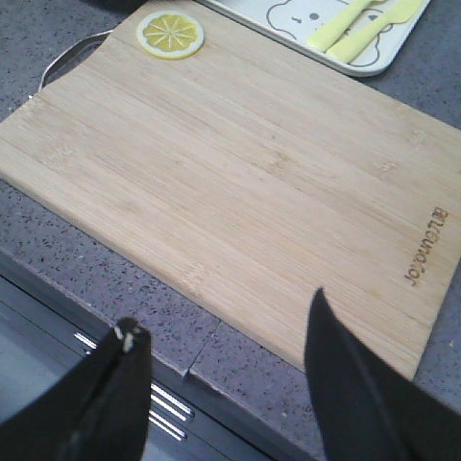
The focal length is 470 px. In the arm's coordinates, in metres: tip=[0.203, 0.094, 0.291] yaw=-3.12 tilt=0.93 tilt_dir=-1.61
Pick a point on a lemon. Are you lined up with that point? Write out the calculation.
Lemon: at (168, 34)
Going straight down, the gripper lands at: (202, 443)
Offset right in the image ≈ -0.032 m
Offset up in the image ≈ 0.318 m
Image right, in the arm's axes = (cos(yaw), sin(yaw)) = (cos(-3.12), sin(-3.12)) = (-1.000, -0.022)
Image up, in the arm's axes = (-sin(yaw), cos(yaw)) = (0.022, -1.000)
Move = offset right * image right + offset up * image up = -0.032 * (-1.000, -0.022) + 0.318 * (0.022, -1.000) = (0.039, -0.317) m
Target = tip + move = (0.203, 0.094) + (0.039, -0.317) = (0.242, -0.223) m
Length of the move = sqrt(0.039^2 + (-0.317)^2) = 0.319 m
Lined up (within 0.02 m)? 0.319 >= 0.02, so no
